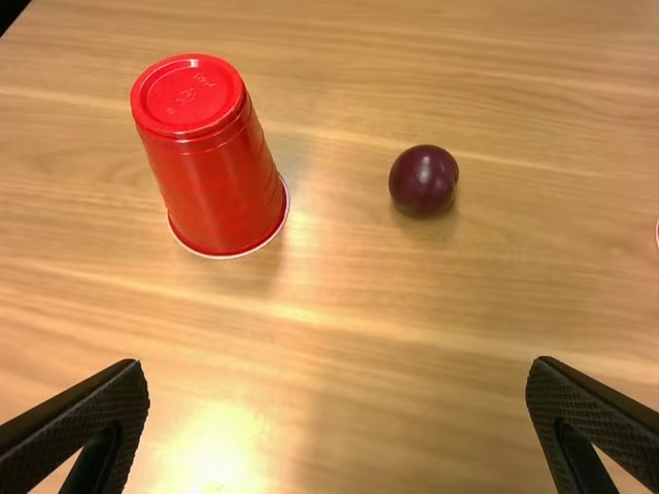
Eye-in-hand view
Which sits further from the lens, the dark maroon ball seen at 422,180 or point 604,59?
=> Out of point 604,59 and the dark maroon ball seen at 422,180, the one further from the camera is point 604,59.
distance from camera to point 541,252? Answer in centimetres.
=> Looking through the camera, point 541,252 is about 30.5 centimetres away.
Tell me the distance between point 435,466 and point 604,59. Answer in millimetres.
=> distance from point 435,466 to point 604,59 is roughly 422 millimetres
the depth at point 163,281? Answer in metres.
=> Along the camera's viewing axis, point 163,281 is 0.287 metres out.
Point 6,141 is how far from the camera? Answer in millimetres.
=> Seen from the camera, point 6,141 lies at a depth of 340 millimetres.
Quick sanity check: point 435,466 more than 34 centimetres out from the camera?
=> no
